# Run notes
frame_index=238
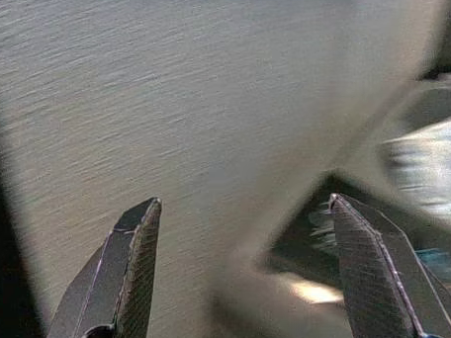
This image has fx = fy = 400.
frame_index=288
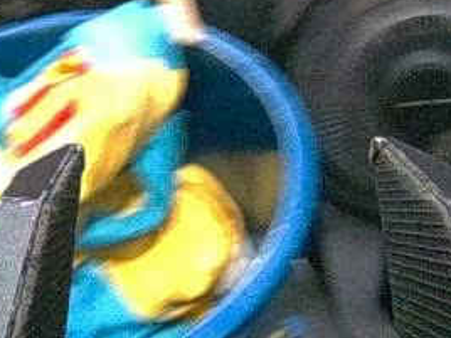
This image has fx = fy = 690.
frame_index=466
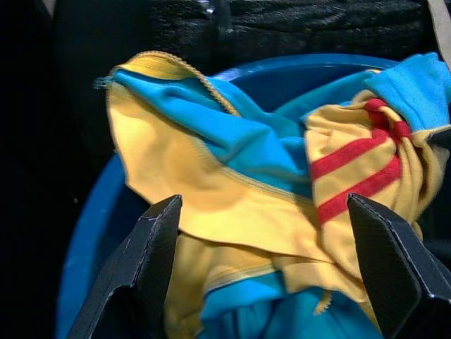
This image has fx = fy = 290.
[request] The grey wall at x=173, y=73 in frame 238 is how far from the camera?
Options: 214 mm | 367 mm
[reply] 367 mm
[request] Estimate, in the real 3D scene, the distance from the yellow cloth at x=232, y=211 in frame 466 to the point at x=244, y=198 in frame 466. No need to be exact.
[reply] 11 mm.
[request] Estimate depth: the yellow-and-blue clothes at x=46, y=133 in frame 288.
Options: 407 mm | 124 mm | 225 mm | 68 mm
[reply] 407 mm
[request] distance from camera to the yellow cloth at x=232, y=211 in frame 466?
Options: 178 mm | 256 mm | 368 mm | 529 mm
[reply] 178 mm
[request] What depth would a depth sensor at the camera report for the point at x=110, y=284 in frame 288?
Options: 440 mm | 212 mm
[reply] 440 mm
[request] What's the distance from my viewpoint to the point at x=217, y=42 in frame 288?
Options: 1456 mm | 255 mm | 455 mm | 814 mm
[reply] 455 mm
